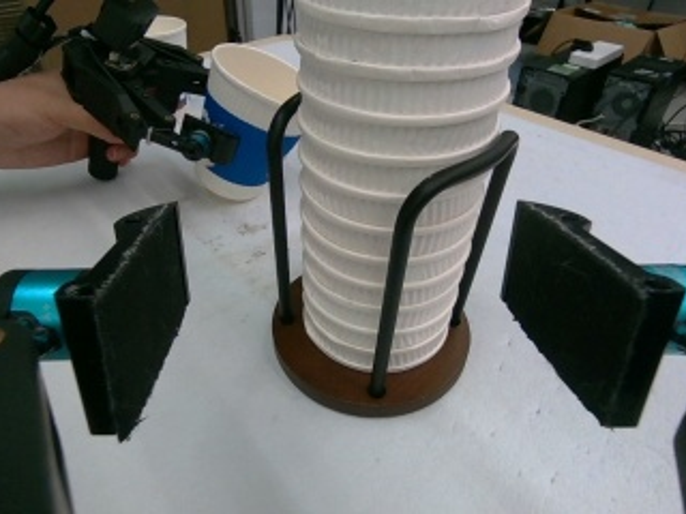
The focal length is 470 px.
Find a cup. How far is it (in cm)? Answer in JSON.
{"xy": [236, 176], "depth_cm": 34.2}
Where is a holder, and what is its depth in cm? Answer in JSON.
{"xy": [356, 392], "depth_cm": 21.9}
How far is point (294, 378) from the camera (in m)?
0.231
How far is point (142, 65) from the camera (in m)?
0.323
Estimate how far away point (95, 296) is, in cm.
7.2
